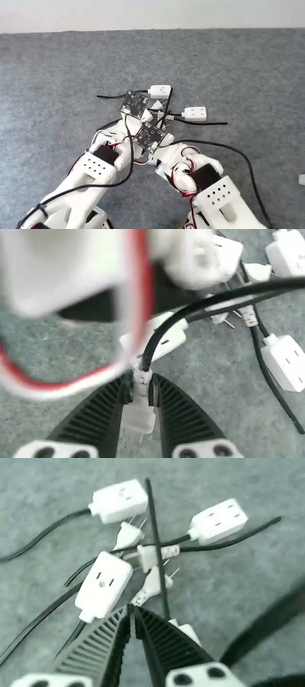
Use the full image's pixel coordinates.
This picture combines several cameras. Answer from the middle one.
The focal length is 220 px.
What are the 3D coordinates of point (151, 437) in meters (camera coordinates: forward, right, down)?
(0.187, 0.001, 0.083)

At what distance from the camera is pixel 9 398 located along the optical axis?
0.17 metres

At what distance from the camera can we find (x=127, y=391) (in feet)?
0.38

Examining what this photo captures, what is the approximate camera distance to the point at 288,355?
0.20 metres

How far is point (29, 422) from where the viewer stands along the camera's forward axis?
0.17 metres

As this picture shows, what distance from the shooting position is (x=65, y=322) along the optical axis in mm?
177

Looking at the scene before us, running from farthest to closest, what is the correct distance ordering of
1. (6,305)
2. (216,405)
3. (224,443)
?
1. (216,405)
2. (6,305)
3. (224,443)

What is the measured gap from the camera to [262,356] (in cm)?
20.6

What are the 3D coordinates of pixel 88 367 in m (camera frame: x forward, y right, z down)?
(0.179, -0.051, 0.021)

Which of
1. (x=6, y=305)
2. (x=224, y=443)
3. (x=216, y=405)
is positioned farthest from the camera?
(x=216, y=405)

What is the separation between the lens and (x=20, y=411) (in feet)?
0.55

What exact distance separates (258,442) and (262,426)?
0.61 inches

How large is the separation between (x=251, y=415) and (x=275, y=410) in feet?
0.09

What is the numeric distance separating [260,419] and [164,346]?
126 mm

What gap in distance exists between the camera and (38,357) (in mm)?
172

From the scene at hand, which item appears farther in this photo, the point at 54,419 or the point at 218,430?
the point at 54,419

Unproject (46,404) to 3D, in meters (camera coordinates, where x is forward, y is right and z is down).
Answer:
(0.172, -0.083, 0.050)

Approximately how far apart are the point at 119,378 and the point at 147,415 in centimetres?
3.0

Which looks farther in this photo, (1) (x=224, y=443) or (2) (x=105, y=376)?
(2) (x=105, y=376)

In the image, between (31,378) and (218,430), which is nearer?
(218,430)

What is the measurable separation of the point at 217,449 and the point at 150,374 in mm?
57

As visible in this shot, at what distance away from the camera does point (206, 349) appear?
0.20 metres

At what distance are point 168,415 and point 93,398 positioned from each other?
3.6 cm
